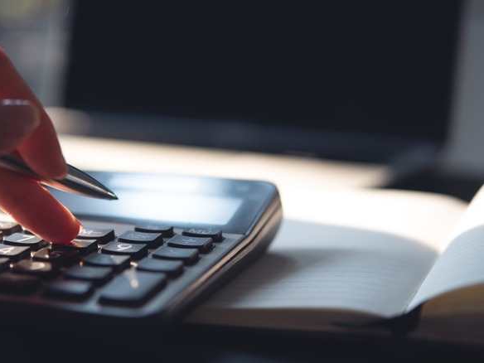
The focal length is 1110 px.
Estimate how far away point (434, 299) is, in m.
0.316
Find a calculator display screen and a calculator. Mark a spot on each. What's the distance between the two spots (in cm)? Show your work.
Calculator display screen: at (176, 200), depth: about 41.7 cm
Calculator: at (89, 268), depth: about 32.7 cm
Offset in the image plane: about 3.2 cm
Depth offset = 41.7 - 32.7 = 9.0 cm
Distance = sqrt(offset in the image plane^2 + depth offset^2) = sqrt(3.2^2 + 9.0^2) = 9.6 cm
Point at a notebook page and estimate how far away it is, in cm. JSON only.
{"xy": [343, 254], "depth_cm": 38.7}
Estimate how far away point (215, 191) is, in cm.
42.6
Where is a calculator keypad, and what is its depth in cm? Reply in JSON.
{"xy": [61, 264], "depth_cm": 33.4}
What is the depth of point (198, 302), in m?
0.321
